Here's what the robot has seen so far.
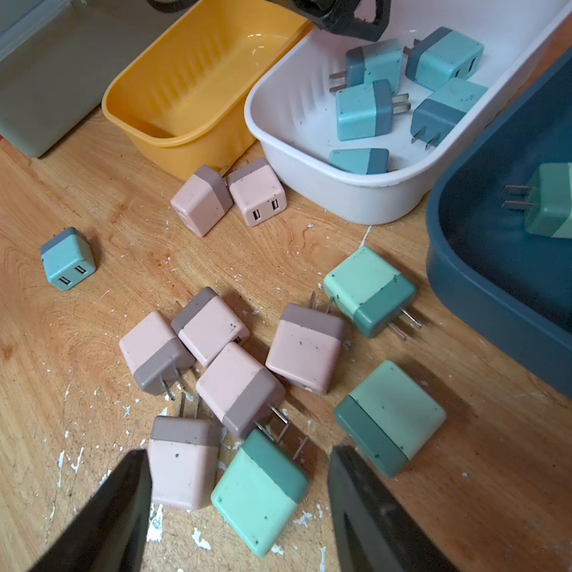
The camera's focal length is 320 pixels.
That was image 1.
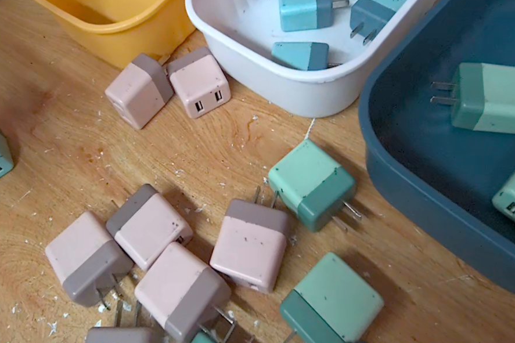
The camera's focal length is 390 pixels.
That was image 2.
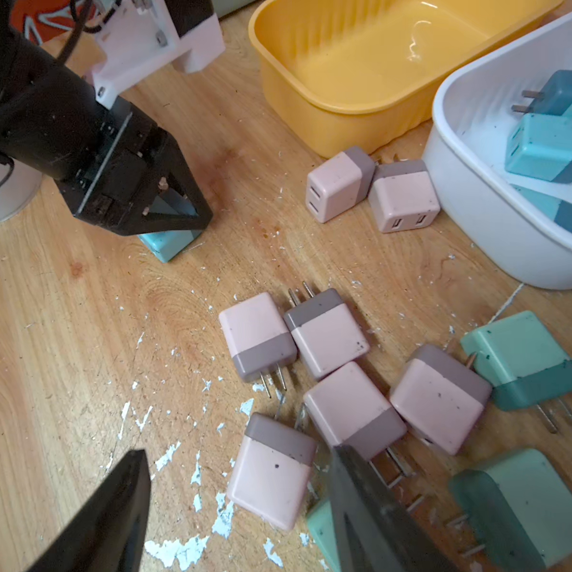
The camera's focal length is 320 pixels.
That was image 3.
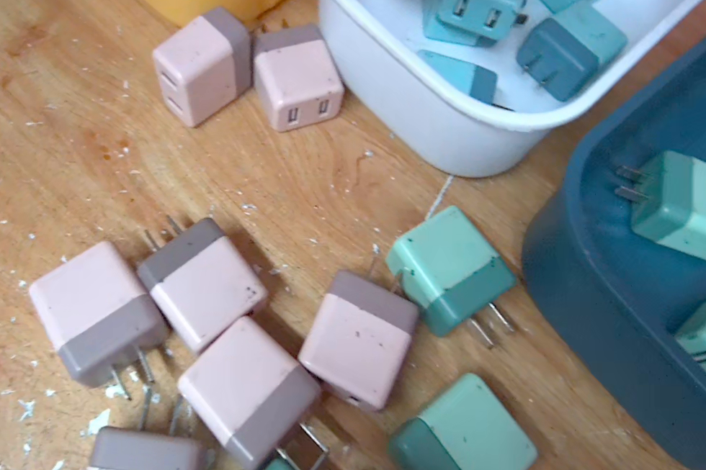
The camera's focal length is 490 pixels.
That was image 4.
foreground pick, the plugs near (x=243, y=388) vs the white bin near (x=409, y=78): plugs
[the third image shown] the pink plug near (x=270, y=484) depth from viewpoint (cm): 18
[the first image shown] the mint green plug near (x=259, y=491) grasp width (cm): 4
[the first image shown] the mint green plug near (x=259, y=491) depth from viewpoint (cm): 18
